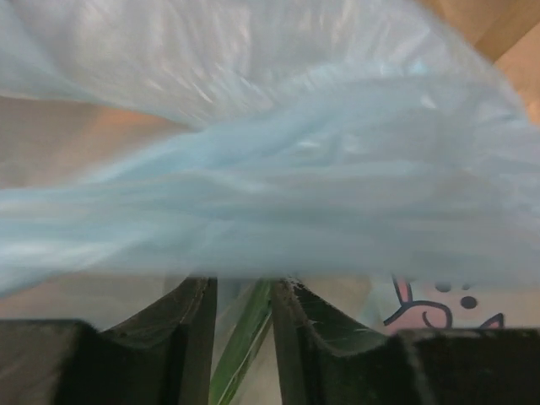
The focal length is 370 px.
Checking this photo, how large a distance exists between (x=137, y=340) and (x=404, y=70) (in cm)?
24.3

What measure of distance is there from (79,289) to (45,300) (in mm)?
25

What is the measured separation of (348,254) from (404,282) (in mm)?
40

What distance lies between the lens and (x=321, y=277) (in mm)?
251

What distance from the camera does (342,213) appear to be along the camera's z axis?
246 millimetres

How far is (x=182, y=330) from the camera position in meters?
0.076

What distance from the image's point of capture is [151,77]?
251 mm

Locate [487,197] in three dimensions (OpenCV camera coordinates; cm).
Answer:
(13.6, -0.3, 23.7)

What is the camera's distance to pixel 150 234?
0.246m

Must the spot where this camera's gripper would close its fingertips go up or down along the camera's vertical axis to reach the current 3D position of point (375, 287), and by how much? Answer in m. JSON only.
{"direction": "down", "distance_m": 0.028}

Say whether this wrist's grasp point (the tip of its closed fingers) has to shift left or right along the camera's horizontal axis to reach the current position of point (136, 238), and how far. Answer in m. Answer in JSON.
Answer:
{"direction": "left", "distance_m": 0.081}

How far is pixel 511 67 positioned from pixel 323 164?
134mm

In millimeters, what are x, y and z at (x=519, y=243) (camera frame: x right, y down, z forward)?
(155, 26, 235)

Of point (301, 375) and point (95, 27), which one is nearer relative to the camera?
point (301, 375)

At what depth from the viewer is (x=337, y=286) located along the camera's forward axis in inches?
9.87

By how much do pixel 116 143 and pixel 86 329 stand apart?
25.0 centimetres

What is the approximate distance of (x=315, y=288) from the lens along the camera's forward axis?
0.252 m

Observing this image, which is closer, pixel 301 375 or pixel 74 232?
pixel 301 375

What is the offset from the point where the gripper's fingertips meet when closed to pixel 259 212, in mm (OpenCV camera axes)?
(3, -22, 101)

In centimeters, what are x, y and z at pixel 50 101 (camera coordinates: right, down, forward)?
(-17.3, -7.9, 27.7)

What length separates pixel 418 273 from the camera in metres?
0.243

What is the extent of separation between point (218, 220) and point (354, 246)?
0.305 ft

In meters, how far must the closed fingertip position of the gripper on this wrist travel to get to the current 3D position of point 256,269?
0.106

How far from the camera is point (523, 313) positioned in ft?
0.758
